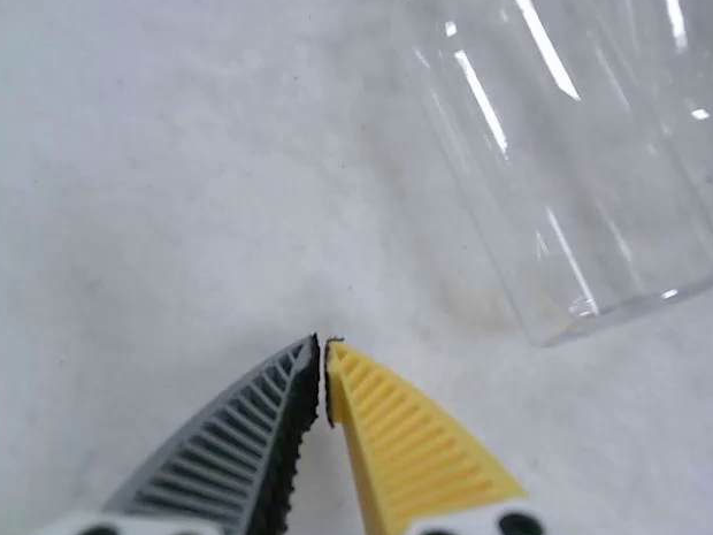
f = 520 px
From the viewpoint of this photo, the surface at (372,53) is 0.156 m away.
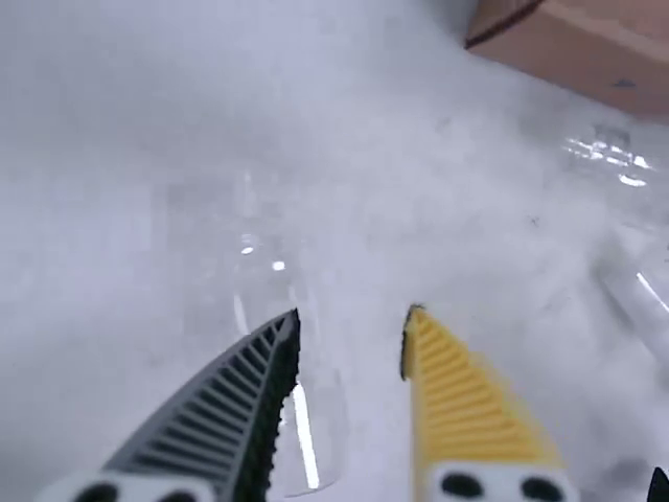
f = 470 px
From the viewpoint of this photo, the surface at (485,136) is 0.190 m away.
